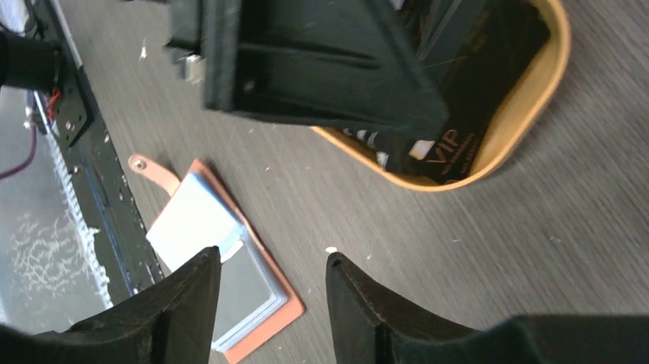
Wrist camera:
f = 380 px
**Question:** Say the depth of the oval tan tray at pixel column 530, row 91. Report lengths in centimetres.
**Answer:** 17.4 cm

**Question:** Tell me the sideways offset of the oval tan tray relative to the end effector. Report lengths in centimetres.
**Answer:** 12.1 cm right

